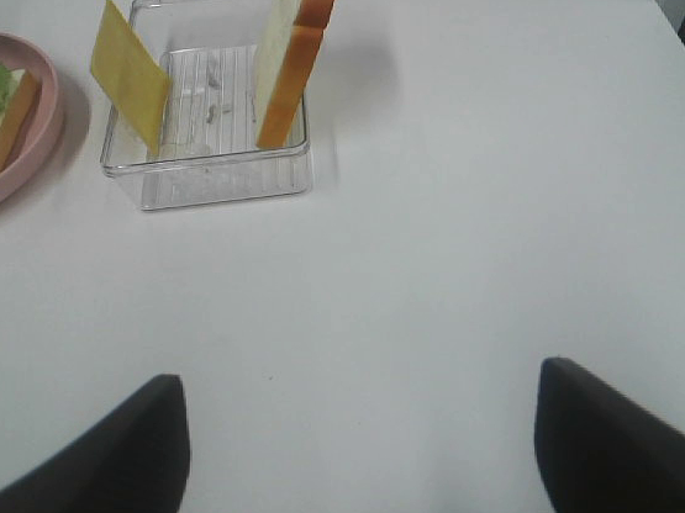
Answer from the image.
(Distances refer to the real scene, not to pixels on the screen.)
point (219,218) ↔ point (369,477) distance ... 7.9 inches
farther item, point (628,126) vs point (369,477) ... point (628,126)
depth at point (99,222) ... 16.9 inches
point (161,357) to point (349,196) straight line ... 6.4 inches
